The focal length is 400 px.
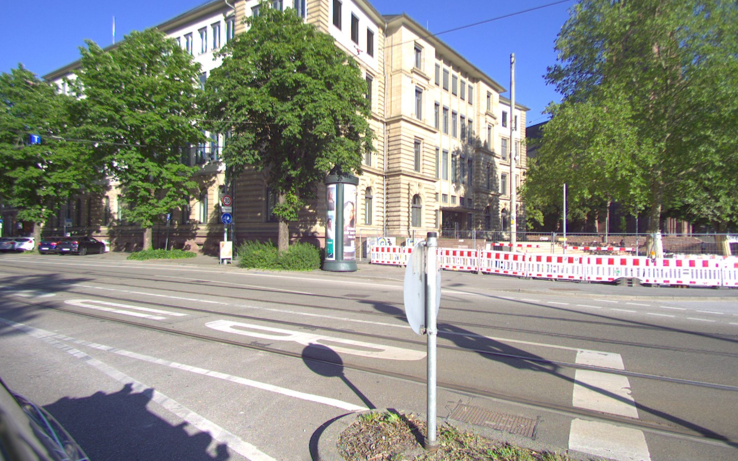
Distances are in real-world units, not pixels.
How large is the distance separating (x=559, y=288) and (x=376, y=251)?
36.3ft

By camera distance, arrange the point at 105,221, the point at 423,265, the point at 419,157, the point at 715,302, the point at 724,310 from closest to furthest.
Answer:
1. the point at 724,310
2. the point at 715,302
3. the point at 423,265
4. the point at 419,157
5. the point at 105,221

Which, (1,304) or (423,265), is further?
(423,265)

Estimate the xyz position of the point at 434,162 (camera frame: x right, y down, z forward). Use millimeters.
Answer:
(6081, -6086, 36689)

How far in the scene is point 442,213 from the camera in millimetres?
39780

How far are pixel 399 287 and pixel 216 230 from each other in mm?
21684

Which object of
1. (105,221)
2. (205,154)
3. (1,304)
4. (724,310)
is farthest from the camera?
(105,221)

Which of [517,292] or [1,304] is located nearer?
[1,304]

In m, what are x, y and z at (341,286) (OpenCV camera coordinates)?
(-0.89, 1.81, 13.08)

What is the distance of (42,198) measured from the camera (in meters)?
36.7

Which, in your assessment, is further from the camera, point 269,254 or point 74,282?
point 269,254

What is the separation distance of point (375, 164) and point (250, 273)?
1712 cm

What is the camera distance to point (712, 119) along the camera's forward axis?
25.1 meters

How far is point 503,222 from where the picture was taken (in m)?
52.9

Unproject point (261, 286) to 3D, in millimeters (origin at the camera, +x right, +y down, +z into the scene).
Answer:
(-3415, 1741, 12564)

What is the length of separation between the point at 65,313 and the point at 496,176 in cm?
4569

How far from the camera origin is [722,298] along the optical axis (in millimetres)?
11211

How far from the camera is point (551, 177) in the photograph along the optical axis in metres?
28.6

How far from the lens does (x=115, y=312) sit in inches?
306

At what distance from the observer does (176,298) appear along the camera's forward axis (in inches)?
380

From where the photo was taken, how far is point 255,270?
1922 centimetres

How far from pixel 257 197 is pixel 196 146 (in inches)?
249

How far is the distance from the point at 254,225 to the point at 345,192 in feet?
40.3
